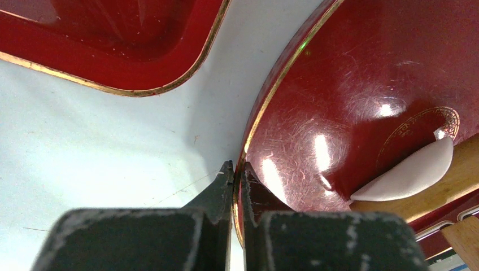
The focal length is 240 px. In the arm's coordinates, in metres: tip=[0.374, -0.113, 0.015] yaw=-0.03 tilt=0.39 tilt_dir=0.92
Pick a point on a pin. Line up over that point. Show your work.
Pin: pixel (457, 175)
Spot straight below the gripper: (238, 165)
Gap right in the picture ≈ 0.143 m
Gap up in the picture ≈ -0.013 m
Picture right, in the arm's axes = (cos(yaw), sin(yaw)) = (cos(-0.03), sin(-0.03)) = (1.000, -0.030)
Picture up, in the arm's axes = (-sin(yaw), cos(yaw)) = (0.030, 1.000)
Move = gap right × picture right + gap up × picture up = 0.143 × (1.000, -0.030) + (-0.013) × (0.030, 1.000) = (0.143, -0.017) m
New position = tip + move = (0.374, -0.113) + (0.143, -0.017) = (0.517, -0.130) m
Distance to move = √(0.143² + (-0.017)²) = 0.144 m
Lined up to begin with (within 0.02 m)? 0.144 ≥ 0.02, so no
